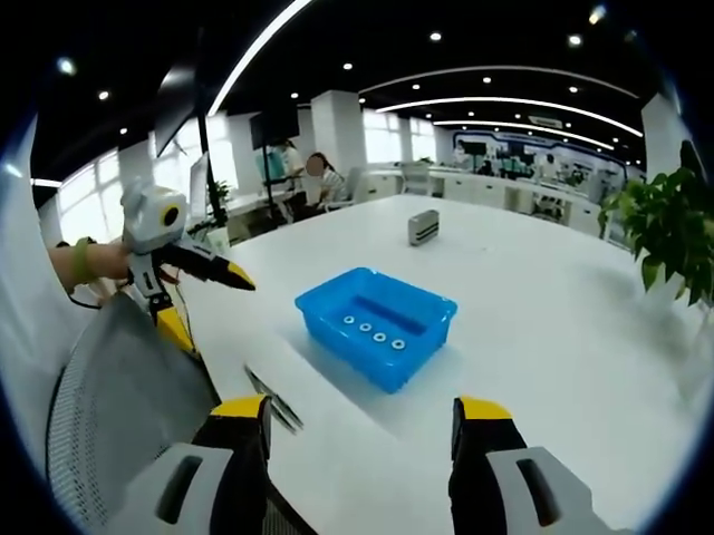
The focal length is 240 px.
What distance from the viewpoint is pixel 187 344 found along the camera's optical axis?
16.5 centimetres

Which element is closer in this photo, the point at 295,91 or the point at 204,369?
the point at 204,369

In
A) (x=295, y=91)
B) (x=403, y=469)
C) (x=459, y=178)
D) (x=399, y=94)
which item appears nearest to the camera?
(x=403, y=469)

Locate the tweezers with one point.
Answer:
(273, 399)

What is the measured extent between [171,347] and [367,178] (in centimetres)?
378.1

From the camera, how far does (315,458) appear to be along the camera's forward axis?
161mm

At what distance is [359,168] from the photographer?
88.42 inches

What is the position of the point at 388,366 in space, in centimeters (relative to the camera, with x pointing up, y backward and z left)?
(-6.8, -19.0, -2.4)

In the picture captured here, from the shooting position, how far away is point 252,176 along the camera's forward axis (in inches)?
150.09

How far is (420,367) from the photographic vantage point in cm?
24.2

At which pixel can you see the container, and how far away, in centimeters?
(407, 359), 19.8 centimeters

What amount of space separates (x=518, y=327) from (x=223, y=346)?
0.424 meters

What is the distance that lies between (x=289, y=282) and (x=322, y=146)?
13.519 ft

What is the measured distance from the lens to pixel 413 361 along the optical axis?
21.3 centimetres

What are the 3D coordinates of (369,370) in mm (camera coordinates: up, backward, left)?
(-84, -223, -10)

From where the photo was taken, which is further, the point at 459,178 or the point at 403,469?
the point at 459,178

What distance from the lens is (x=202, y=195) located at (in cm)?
66.6

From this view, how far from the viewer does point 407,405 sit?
205mm

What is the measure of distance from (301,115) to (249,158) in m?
1.447
